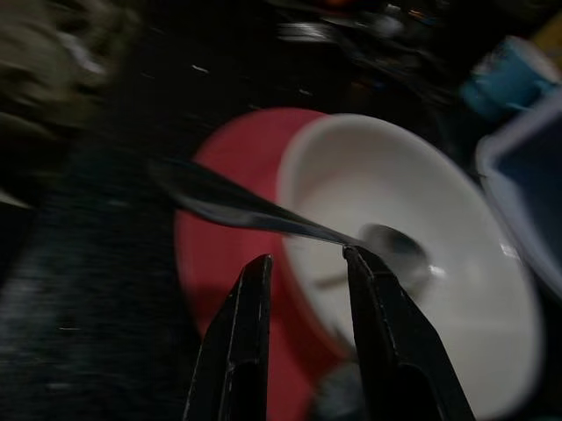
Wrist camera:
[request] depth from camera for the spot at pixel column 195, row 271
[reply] 16.3 centimetres
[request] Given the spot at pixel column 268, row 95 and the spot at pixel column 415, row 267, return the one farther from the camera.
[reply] The spot at pixel column 268, row 95
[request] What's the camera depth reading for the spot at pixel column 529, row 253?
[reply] 26.4 centimetres
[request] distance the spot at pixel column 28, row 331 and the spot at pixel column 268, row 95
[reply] 21.4 centimetres
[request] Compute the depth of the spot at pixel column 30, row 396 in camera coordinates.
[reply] 12.2 centimetres
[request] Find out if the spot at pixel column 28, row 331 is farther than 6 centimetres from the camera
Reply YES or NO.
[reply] YES
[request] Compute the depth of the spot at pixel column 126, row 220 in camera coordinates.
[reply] 17.2 centimetres
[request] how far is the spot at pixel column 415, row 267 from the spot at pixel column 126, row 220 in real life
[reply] 15.5 centimetres
